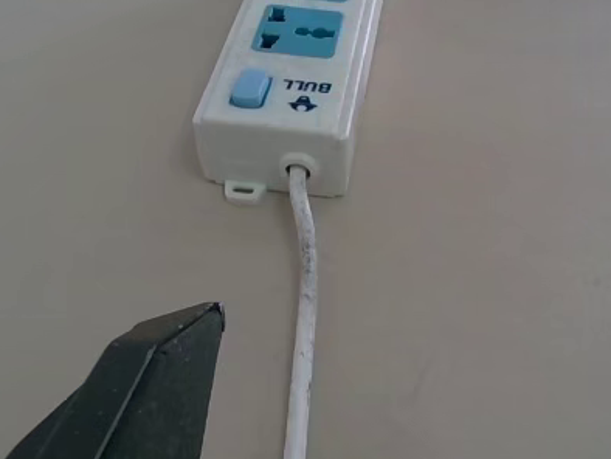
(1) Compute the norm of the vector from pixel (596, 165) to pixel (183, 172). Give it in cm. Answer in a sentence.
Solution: The distance separating pixel (596, 165) and pixel (183, 172) is roughly 16.6 centimetres.
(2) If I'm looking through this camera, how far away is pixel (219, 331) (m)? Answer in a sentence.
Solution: The distance between the lens and pixel (219, 331) is 0.102 metres.
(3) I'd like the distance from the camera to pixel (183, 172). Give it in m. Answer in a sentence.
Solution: Pixel (183, 172) is at a depth of 0.245 metres.
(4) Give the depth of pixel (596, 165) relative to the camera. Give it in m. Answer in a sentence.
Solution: The depth of pixel (596, 165) is 0.242 metres.
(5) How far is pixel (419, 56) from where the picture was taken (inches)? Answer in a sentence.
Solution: Pixel (419, 56) sits 11.3 inches from the camera.
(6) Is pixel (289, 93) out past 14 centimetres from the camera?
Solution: yes
